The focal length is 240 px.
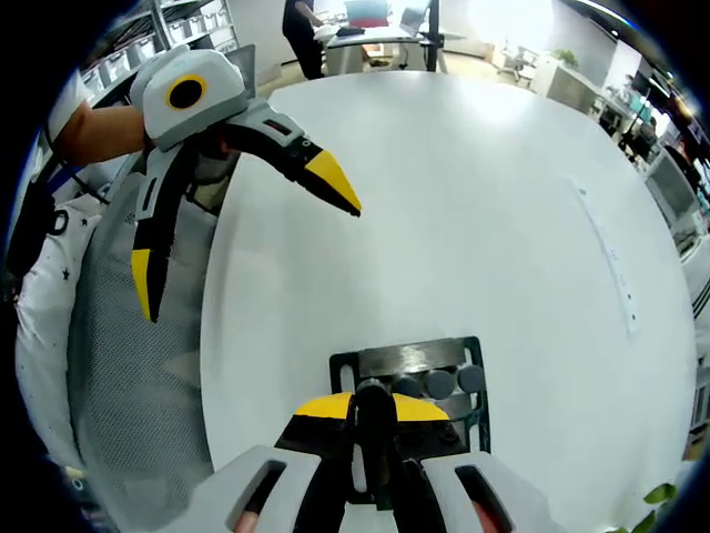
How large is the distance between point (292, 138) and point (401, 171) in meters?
0.183

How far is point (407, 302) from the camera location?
0.220 m

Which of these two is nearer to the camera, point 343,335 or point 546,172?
point 343,335

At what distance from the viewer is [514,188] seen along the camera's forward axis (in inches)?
10.46

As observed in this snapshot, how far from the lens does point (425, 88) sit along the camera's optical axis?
39.0 cm

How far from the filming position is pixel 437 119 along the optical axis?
33.2 cm

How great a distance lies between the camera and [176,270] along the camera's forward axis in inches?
9.12

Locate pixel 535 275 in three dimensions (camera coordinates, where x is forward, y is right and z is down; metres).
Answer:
(0.219, 0.194, -0.007)

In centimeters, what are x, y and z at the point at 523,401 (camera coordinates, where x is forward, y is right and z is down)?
(17.3, 15.7, 11.9)

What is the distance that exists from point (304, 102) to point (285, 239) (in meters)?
0.366

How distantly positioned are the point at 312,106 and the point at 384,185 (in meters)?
0.296

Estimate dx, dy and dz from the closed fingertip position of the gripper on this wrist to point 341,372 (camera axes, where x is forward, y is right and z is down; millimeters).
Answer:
(72, -25, 19)

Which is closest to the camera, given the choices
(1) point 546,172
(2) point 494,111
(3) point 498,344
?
(3) point 498,344

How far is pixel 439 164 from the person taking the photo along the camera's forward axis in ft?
0.935

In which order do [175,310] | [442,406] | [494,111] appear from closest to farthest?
[442,406] → [175,310] → [494,111]

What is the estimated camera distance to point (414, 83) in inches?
15.84

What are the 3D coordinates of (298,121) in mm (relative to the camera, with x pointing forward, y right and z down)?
(356, -123, -300)

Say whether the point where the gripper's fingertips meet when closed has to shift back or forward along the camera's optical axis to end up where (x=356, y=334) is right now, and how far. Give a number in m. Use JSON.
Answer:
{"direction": "forward", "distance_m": 0.087}

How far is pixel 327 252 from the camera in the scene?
0.246 meters

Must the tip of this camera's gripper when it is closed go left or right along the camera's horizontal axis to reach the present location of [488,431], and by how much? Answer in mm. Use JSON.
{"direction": "right", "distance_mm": 109}

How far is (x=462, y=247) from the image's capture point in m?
0.237

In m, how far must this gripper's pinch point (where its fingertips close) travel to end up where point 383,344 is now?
0.083

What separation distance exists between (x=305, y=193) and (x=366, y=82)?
392 millimetres

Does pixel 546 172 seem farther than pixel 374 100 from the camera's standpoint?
No

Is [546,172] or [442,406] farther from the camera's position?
[546,172]

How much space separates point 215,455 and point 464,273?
340 mm

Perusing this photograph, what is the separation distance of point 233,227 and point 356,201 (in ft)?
0.696
